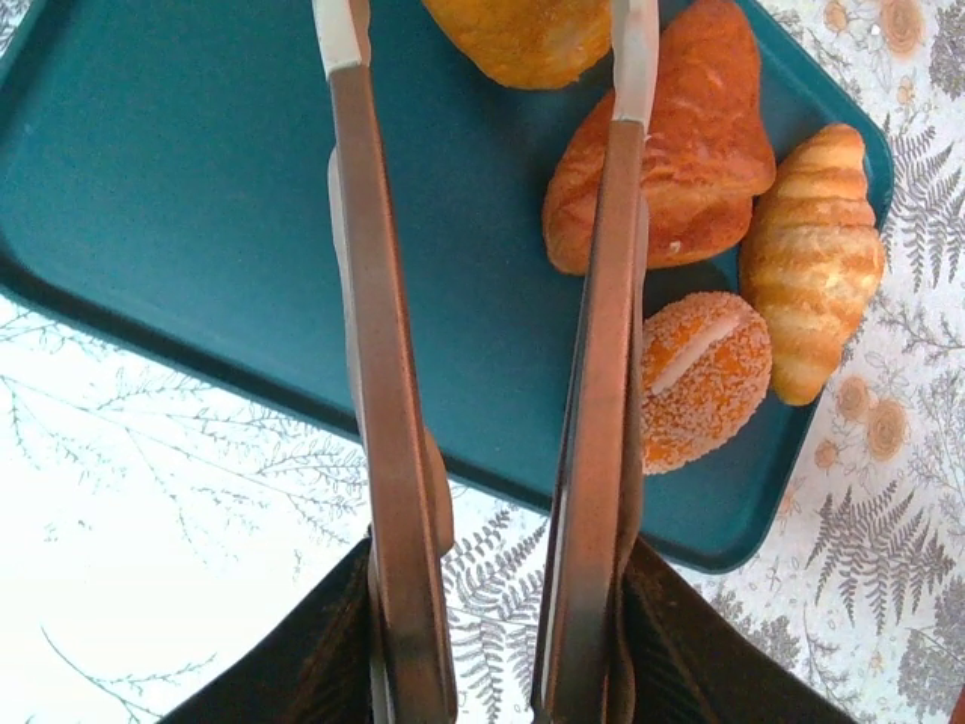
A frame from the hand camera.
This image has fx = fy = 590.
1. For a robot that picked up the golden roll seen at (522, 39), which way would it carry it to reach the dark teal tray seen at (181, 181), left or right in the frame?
left
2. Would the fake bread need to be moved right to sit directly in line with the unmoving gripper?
no
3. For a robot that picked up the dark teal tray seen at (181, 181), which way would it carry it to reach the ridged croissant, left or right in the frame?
right
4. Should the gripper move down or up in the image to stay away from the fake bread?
down
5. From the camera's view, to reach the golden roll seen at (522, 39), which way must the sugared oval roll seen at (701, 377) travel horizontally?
left
